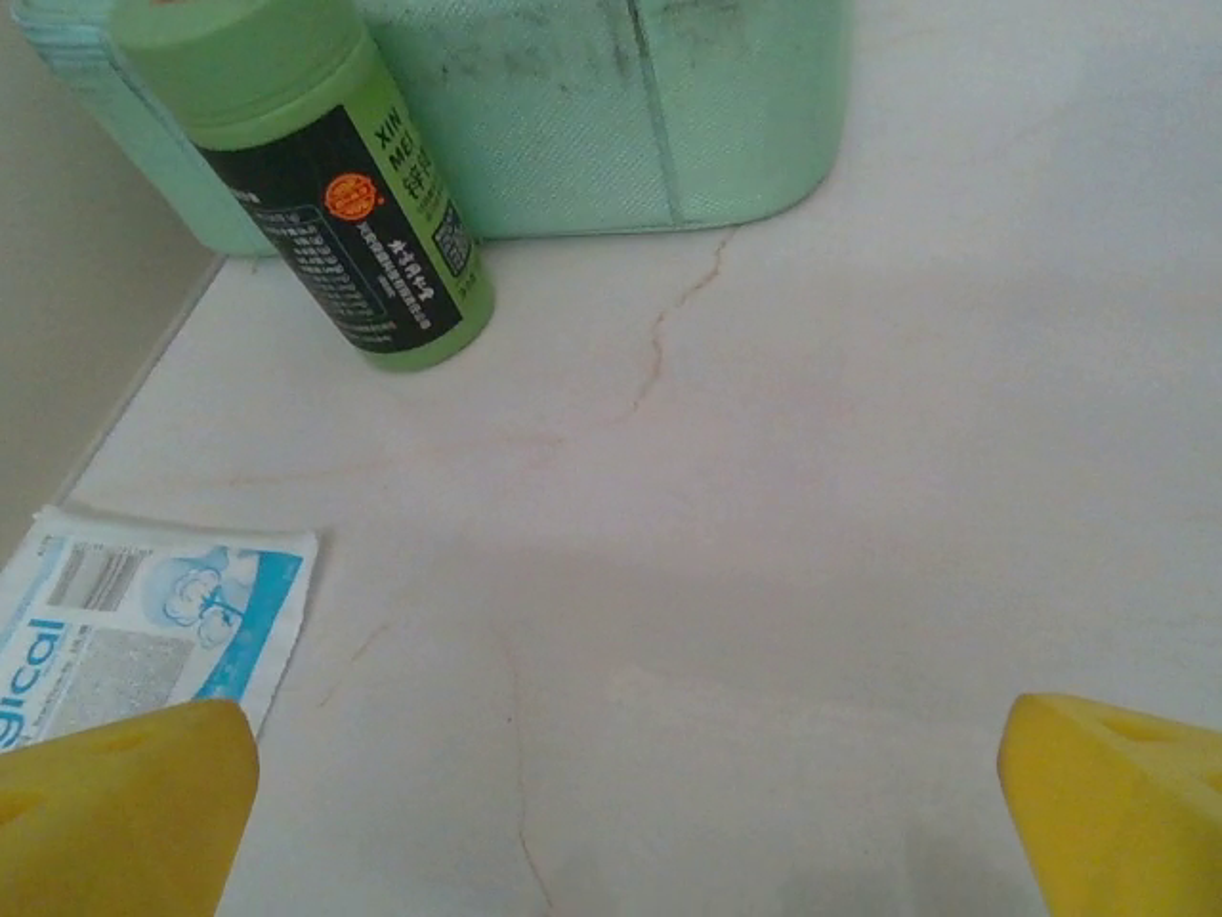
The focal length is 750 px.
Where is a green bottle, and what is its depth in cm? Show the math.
Location: (356, 211)
Endpoints: (247, 209), (398, 90)
Size in pixels = √((398 - 247)² + (209 - 90)²) = 192 px
Real size ≈ 4.8 cm
Distance from the camera = focal length · real size / size in pixels = 750 · 4.8 / 192 = 18.8 cm
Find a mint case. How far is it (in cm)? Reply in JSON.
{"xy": [611, 115], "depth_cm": 20.6}
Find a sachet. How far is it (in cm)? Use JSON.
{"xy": [144, 621], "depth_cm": 19.9}
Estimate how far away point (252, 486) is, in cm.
22.4
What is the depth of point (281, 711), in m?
0.182
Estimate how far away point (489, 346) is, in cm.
23.3
